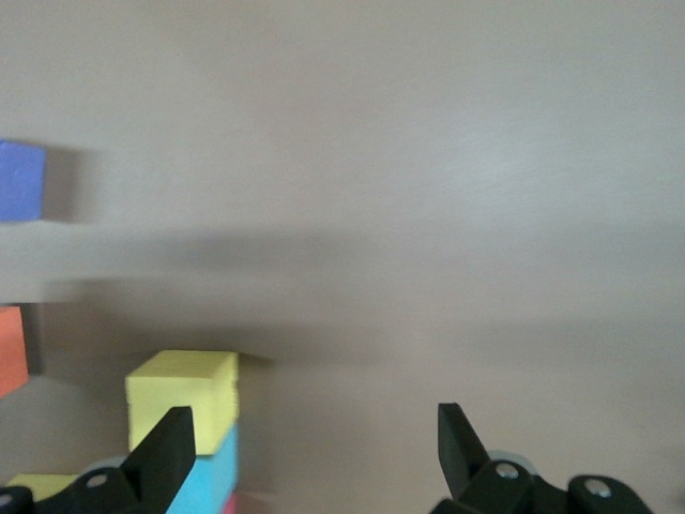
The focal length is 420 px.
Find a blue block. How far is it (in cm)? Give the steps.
Pixel: (23, 161)
Opposite edges: (23, 145), (23, 221)
Span in pixels = 221 - 145 = 76 px
Real span ≈ 5.9 cm
Depth = focal length * real span / span in pixels = 420 * 5.9 / 76 = 32.6 cm
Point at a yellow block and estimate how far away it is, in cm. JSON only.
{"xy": [179, 377], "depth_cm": 29.2}
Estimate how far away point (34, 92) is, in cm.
32.7
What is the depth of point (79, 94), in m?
0.326
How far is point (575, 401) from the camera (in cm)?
34.2
